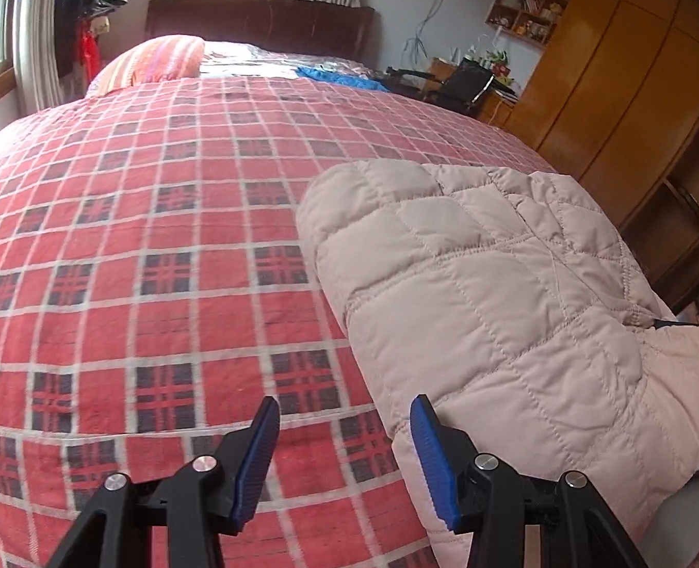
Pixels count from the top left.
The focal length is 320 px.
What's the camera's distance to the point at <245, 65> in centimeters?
162.4 cm.
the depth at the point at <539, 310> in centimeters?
13.8 cm.
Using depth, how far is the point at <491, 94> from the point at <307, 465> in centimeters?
252.2 cm.
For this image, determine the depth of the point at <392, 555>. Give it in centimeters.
14.5 cm.
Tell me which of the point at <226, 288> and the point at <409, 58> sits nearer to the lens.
The point at <226, 288>.
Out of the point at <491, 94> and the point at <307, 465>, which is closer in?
The point at <307, 465>.
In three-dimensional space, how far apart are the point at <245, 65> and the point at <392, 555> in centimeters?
226.7 cm.
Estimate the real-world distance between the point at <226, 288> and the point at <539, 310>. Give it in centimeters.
21.5 cm.
